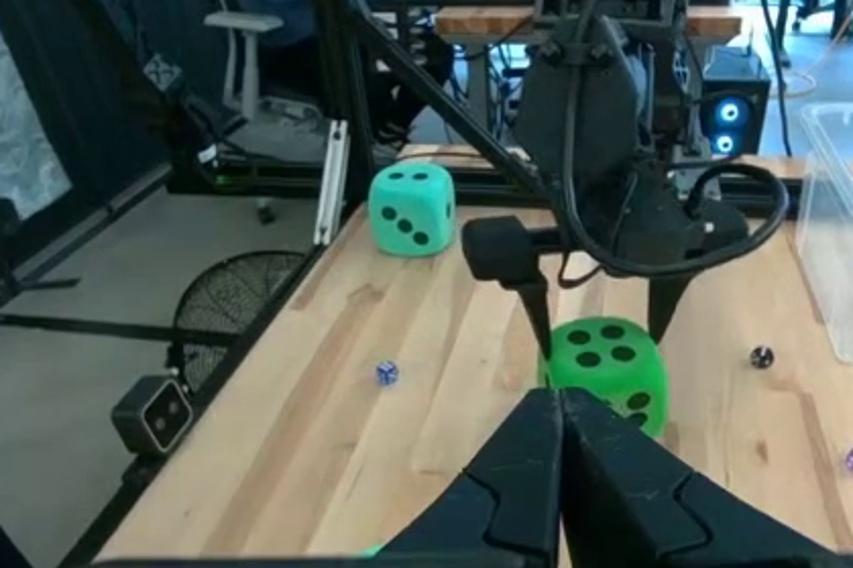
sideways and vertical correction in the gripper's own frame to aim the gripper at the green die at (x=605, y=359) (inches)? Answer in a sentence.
The in-plane displacement from the gripper axis to the green die at (x=605, y=359) amounts to 2.2 in right and 5.2 in down.
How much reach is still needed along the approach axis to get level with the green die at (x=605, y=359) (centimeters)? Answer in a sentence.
Projected onto the approach axis, the distance from the fingertips to the green die at (x=605, y=359) comes to 30.9 cm.
